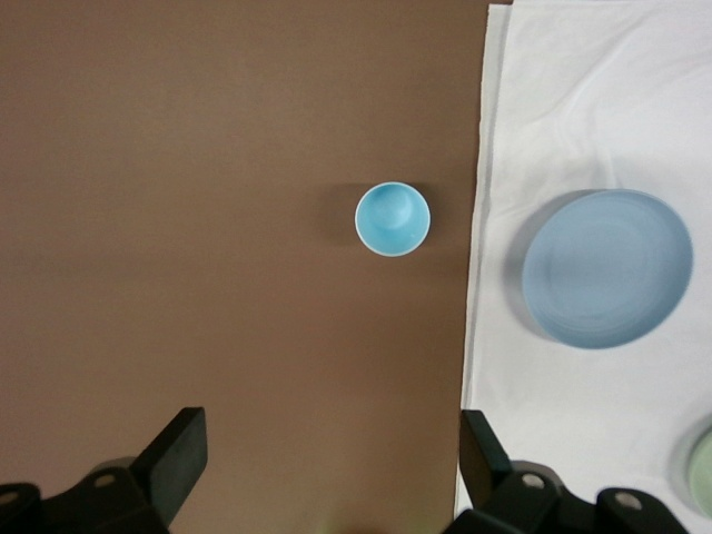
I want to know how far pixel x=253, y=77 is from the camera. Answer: Around 480 mm.
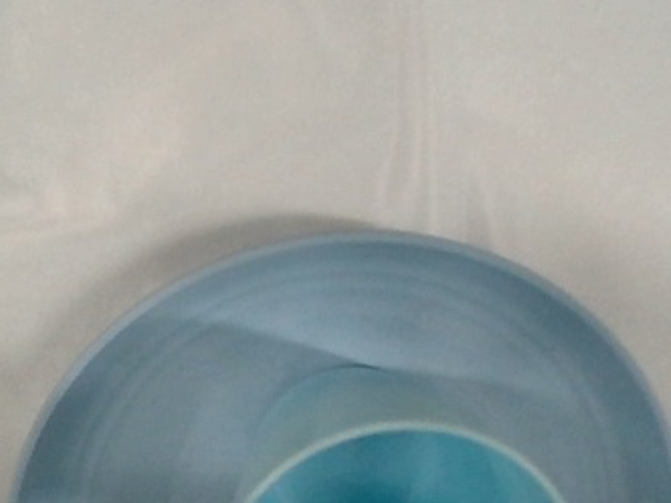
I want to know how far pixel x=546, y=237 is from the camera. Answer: Around 233 mm.
